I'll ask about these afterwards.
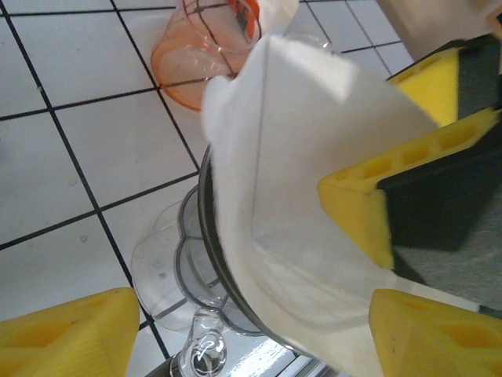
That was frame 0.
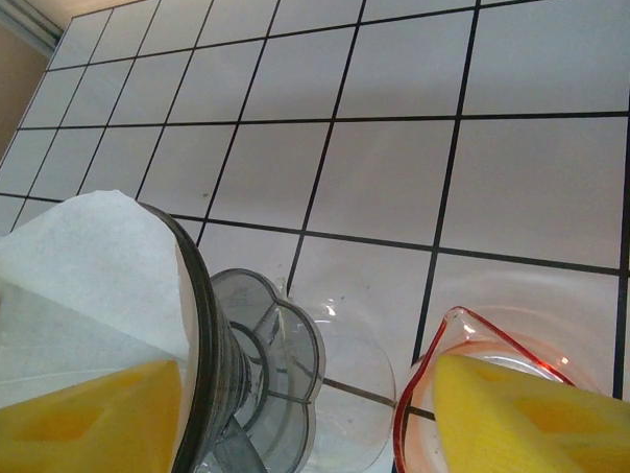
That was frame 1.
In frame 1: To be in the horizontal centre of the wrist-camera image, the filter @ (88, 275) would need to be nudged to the right.
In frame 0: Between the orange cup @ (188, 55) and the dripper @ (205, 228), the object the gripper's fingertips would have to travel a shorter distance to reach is the dripper.
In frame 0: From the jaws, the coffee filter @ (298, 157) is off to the right as seen in the photo.
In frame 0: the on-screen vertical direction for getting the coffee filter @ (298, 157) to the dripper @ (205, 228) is down
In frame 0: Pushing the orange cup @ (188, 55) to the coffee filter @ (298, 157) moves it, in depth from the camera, closer
